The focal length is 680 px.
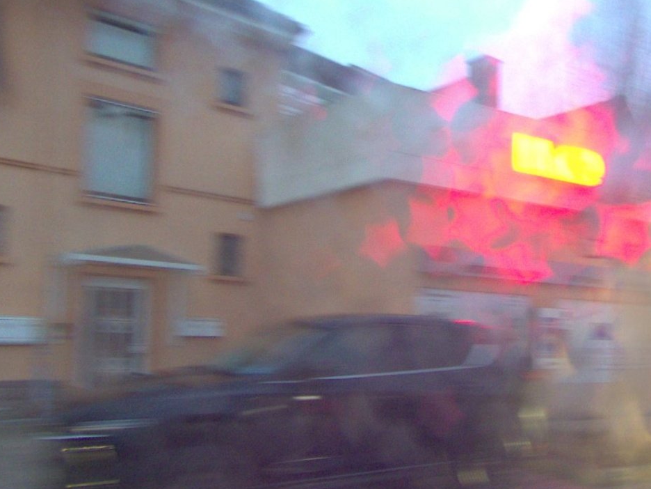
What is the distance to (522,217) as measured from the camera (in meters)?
11.8

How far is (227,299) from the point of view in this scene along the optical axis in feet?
43.0

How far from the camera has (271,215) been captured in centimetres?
1338

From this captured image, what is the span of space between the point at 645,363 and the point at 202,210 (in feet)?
29.7

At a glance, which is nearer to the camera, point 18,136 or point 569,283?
point 18,136

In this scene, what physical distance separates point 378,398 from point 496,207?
6.75 metres

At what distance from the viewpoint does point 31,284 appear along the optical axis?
443 inches

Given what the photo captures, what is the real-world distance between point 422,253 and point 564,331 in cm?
320

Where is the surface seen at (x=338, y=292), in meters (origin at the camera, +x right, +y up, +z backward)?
(0.23, -0.77, -11.39)

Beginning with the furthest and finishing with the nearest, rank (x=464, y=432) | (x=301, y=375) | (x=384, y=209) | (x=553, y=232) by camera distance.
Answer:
(x=553, y=232), (x=384, y=209), (x=464, y=432), (x=301, y=375)

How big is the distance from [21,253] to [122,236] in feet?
5.14

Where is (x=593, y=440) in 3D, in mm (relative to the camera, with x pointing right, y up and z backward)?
(3204, -2236, -7712)

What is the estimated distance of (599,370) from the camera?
12.4 meters

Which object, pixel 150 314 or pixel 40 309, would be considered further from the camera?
pixel 150 314

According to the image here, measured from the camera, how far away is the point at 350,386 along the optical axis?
545 cm

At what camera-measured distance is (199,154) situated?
1305 centimetres

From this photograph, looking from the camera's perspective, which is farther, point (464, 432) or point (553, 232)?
point (553, 232)

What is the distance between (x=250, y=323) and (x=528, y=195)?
5688 mm

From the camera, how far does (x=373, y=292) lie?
1062 cm

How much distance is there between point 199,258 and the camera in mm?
12652

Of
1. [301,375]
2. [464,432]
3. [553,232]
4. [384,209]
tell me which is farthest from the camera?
[553,232]

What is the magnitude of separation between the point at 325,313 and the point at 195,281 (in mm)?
2611

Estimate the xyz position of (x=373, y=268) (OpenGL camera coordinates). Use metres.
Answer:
(0.77, -0.36, -10.65)
